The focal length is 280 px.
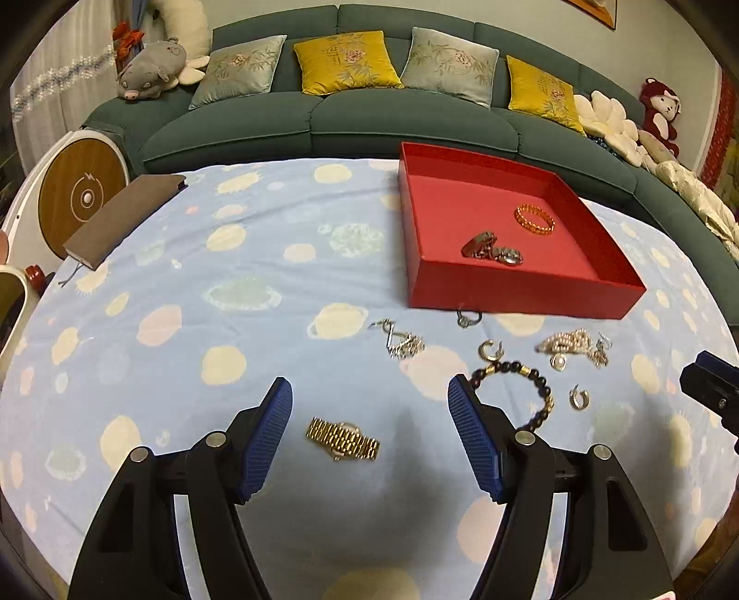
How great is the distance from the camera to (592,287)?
0.186 metres

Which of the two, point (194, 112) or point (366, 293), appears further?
point (194, 112)

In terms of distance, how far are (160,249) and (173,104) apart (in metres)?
1.192

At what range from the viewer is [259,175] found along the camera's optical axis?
1.165 ft

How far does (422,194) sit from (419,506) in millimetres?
321

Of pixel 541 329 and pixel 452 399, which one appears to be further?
pixel 541 329

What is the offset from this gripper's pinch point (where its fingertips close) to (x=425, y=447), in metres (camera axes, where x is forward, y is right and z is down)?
(0.019, 0.031, 0.045)

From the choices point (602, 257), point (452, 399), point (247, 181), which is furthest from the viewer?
point (247, 181)

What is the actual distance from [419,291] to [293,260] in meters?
0.116

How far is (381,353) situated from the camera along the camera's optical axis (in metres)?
0.189

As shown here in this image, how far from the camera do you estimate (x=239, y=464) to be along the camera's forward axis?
0.066m

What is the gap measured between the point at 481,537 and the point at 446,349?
128mm

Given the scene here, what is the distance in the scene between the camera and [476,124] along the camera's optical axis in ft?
2.476

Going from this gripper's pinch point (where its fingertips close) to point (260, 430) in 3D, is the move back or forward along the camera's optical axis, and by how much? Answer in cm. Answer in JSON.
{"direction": "back", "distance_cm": 5.0}

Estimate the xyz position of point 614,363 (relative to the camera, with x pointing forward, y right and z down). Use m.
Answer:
(0.185, 0.218, 0.049)

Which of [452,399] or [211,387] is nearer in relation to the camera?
[452,399]

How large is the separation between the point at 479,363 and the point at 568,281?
9.8 centimetres

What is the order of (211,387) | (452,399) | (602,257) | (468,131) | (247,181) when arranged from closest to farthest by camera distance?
(452,399), (211,387), (602,257), (247,181), (468,131)

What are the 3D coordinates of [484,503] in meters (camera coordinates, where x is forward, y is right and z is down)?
(0.126, 0.064, 0.110)

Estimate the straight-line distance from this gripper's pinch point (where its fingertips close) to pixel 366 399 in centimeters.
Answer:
4.2

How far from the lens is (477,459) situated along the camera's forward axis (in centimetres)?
7.9

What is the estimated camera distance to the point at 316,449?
146 millimetres

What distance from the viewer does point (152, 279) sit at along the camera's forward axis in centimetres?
22.3

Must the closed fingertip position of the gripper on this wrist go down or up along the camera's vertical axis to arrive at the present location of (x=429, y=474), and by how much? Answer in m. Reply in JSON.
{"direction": "down", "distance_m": 0.058}

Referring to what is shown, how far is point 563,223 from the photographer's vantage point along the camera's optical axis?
32.1 centimetres

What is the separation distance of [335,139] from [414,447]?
89.3 centimetres

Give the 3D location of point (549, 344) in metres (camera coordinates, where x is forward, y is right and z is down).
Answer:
(0.190, 0.138, 0.027)
